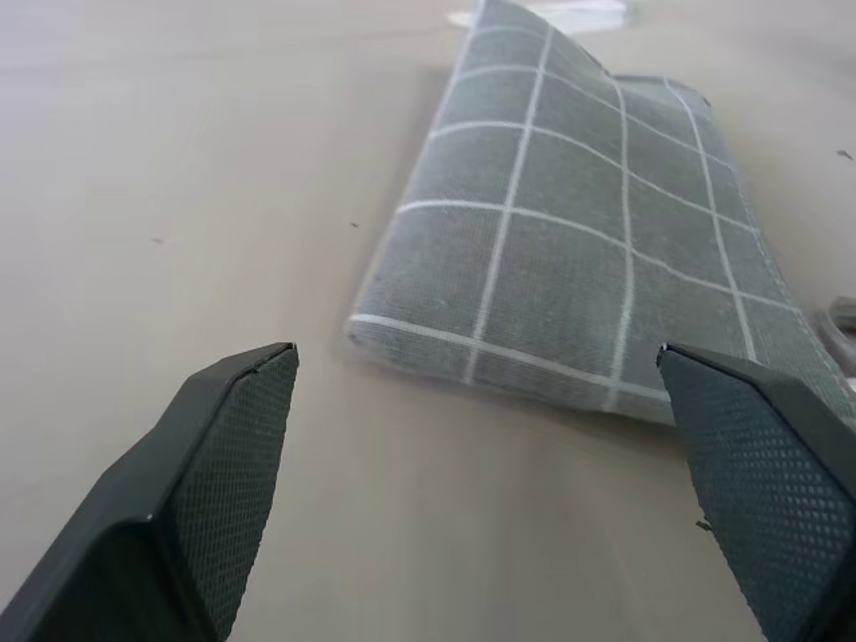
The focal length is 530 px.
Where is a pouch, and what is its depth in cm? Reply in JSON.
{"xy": [602, 286], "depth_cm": 13.6}
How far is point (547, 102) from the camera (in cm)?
17.4
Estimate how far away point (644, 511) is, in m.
0.11
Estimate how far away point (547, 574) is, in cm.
9.9
